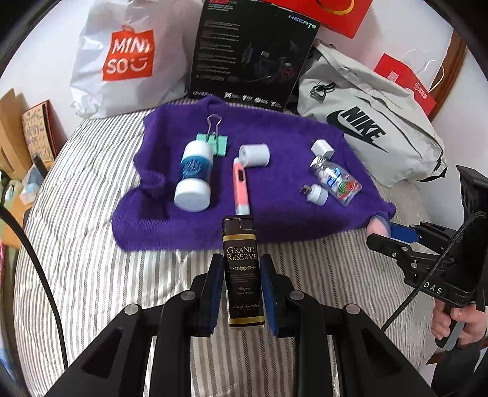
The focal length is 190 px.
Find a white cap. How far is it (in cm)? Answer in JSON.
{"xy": [255, 154], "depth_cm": 22.5}
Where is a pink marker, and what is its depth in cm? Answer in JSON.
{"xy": [241, 186], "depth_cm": 20.4}
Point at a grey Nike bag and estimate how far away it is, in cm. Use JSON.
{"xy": [372, 131], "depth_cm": 27.4}
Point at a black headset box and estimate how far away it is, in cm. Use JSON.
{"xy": [250, 52], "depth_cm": 24.6}
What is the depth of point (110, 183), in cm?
19.3
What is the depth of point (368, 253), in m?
0.222
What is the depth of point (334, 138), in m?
0.310
